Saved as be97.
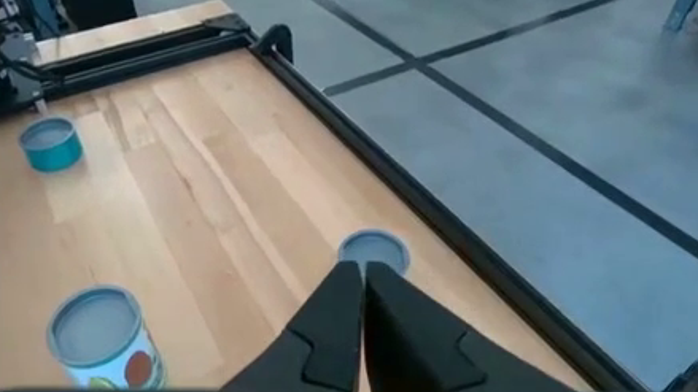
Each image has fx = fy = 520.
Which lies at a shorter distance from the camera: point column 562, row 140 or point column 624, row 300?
Point column 624, row 300.
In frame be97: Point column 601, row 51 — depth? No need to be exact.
9 ft.
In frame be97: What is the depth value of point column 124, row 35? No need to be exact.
3 ft.
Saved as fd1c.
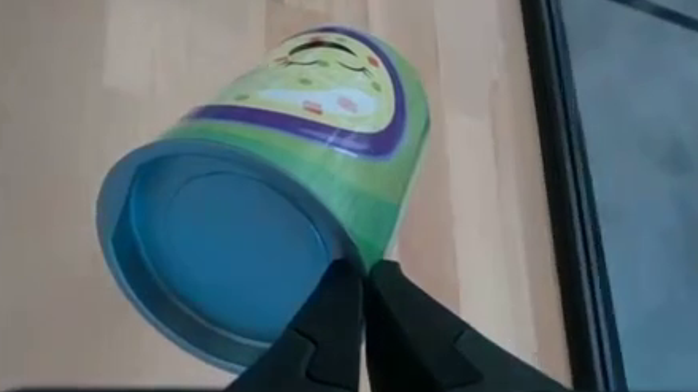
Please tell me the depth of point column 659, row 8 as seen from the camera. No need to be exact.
8 ft.
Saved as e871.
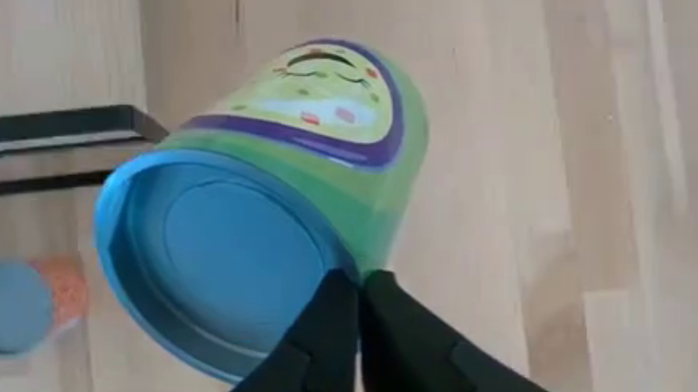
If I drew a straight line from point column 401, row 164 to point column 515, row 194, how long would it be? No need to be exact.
1 ft.
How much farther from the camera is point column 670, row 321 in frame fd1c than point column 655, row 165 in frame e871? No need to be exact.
5 ft.
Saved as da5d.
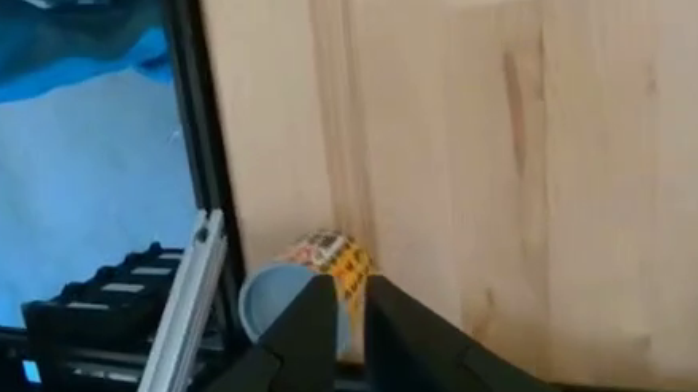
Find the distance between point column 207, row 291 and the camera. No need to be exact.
1 ft.
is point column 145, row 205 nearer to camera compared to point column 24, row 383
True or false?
False.
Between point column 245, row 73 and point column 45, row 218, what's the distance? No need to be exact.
5 ft.
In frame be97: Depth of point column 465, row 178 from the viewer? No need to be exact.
6 ft.
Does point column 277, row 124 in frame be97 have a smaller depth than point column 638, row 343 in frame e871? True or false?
False.
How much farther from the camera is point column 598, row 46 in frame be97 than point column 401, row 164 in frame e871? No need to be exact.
9 ft.
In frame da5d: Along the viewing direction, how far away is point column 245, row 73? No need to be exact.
1 ft.
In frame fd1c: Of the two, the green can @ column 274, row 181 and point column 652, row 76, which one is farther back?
Point column 652, row 76.
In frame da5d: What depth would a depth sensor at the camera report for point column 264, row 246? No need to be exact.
1 ft.
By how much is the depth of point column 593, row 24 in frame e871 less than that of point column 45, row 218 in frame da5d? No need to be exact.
4 ft.
